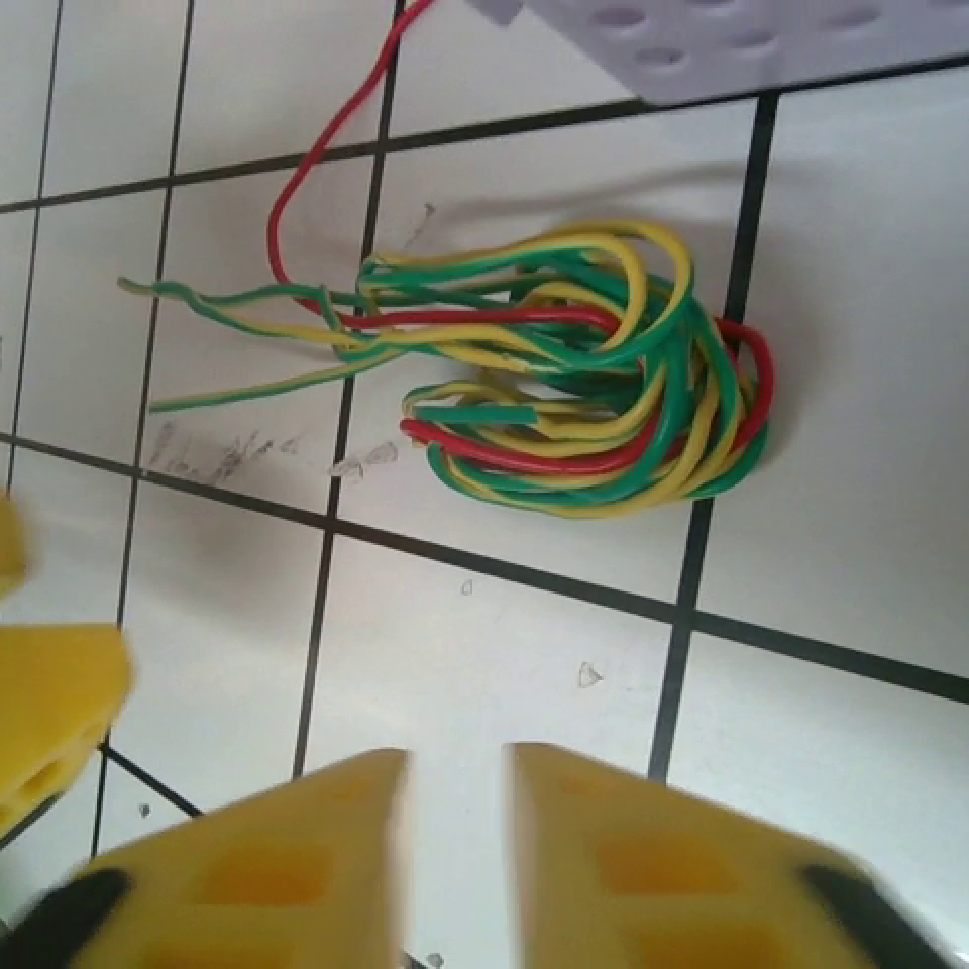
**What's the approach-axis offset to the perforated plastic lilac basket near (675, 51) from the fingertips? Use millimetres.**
82 millimetres in the pointing direction.

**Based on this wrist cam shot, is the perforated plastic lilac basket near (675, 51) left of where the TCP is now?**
No.

